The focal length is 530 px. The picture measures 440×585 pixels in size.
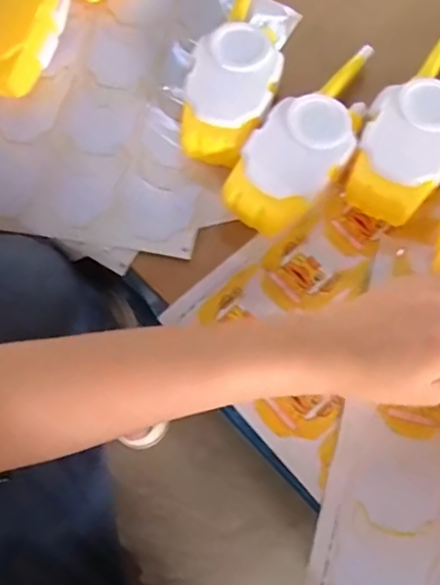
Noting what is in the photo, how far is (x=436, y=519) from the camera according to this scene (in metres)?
0.315

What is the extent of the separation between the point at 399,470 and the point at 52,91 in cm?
38.1

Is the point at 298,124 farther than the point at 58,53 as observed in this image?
No

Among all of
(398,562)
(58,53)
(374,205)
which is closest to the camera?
(398,562)

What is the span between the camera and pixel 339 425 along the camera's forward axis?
33.8 cm

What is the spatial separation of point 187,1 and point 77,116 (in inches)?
5.35

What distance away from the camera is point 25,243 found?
1.262 feet

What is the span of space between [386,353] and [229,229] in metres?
0.158

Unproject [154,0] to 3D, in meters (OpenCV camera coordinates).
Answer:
(-0.054, -0.240, 0.450)

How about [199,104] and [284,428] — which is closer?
[284,428]

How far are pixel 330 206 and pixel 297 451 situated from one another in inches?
6.76

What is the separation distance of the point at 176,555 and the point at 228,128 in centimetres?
59.4

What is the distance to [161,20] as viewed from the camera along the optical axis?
444 mm

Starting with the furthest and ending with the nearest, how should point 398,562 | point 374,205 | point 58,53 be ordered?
point 58,53
point 374,205
point 398,562

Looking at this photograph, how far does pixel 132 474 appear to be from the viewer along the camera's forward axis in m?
0.738

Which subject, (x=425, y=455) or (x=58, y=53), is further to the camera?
(x=58, y=53)

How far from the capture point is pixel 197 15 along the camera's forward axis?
446 millimetres

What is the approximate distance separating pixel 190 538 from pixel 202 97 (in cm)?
59.1

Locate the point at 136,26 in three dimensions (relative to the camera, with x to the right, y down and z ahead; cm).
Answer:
(-6.8, -21.6, 44.3)

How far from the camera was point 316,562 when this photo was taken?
1.076 feet

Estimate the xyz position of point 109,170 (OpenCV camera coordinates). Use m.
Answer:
(-0.084, -0.092, 0.409)

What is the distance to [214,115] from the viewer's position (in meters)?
0.382

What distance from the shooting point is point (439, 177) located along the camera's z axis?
1.178 feet
